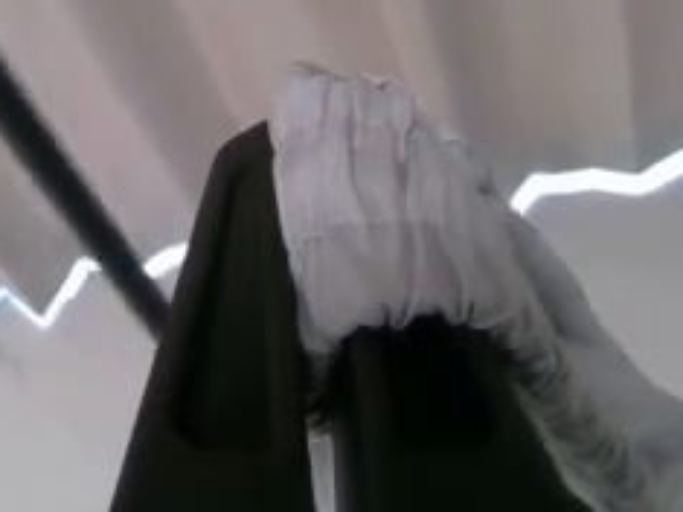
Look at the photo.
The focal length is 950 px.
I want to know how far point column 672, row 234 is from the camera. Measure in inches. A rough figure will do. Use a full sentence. Point column 672, row 234 has a depth from the camera of 57 inches.
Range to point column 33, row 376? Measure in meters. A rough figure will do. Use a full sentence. From where the picture was taken, point column 33, row 376 is about 1.59 meters away.
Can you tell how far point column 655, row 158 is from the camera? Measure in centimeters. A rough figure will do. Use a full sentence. The distance from the camera to point column 655, row 158 is 149 centimeters.
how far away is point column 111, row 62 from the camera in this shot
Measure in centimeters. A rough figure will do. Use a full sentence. Point column 111, row 62 is at a depth of 122 centimeters.
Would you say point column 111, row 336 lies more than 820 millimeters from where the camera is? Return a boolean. true
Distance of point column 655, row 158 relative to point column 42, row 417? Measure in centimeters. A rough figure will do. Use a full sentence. Point column 655, row 158 lies at a distance from point column 42, row 417 of about 106 centimeters.
